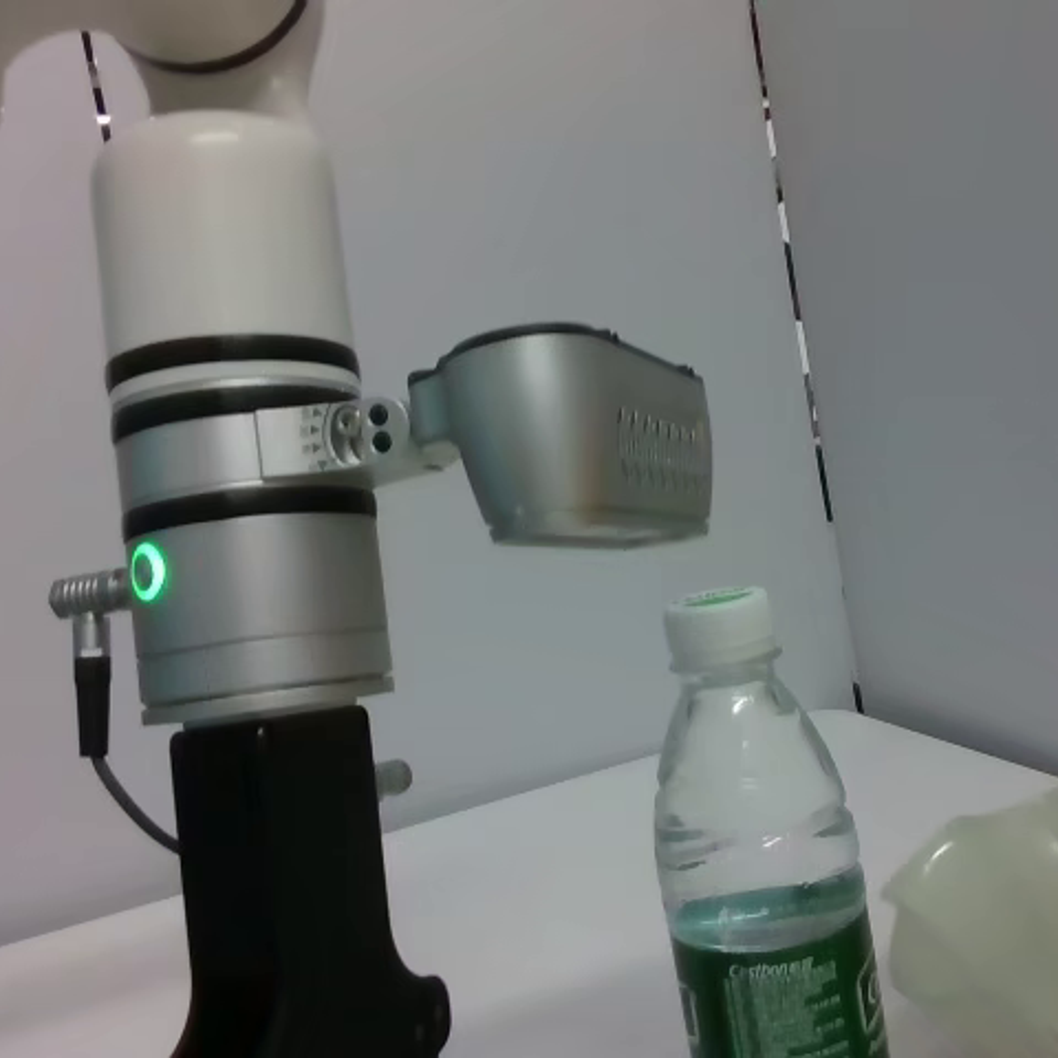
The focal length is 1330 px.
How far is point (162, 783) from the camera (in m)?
0.77
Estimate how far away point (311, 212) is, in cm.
33.6
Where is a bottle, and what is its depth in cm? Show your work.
Position in the image: (754, 832)
Opposite edges: (658, 847), (850, 815)
Span in the image = √((850 − 658)² + (847 − 815)²) = 195 px
Real span ≈ 5.6 cm
Depth = focal length × real span / span in the image = 1330 × 5.6 / 195 = 38.2 cm
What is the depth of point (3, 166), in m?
0.72
